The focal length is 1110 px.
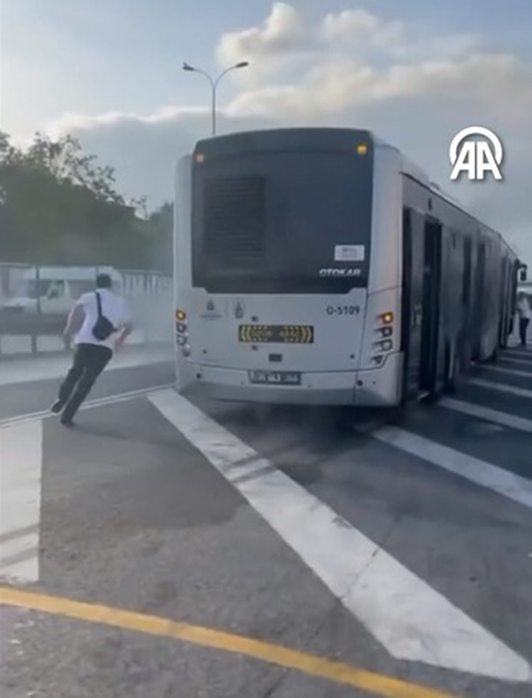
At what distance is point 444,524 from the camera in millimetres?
7855

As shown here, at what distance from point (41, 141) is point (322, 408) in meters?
36.1

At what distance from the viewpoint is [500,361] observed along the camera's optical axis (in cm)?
2769

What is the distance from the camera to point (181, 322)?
42.0 feet

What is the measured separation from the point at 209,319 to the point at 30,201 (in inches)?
1417

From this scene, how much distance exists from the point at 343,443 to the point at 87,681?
727 centimetres

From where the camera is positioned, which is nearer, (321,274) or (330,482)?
(330,482)

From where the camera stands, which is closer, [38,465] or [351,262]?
[38,465]

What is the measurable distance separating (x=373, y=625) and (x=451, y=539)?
79.6 inches

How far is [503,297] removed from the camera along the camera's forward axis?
28.1 meters

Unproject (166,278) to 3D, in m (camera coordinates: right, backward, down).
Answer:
(-2.70, -30.11, -1.91)

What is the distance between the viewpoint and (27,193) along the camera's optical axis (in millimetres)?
46875

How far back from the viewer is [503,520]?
8000mm

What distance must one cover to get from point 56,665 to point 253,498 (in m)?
3.80

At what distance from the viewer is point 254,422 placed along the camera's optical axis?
13.3m

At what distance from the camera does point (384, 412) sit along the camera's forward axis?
1405 centimetres

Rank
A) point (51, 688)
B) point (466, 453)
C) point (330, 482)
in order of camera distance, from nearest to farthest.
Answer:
1. point (51, 688)
2. point (330, 482)
3. point (466, 453)

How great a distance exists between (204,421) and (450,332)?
498 cm

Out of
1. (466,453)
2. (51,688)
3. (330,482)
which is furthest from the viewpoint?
(466,453)

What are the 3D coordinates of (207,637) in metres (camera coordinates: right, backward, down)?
(-0.27, -5.21, 1.36)

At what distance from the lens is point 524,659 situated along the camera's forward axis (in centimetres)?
505

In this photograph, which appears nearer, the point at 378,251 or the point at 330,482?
the point at 330,482

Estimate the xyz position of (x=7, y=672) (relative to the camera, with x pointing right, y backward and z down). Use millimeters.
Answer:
(-1115, -4777, 1397)
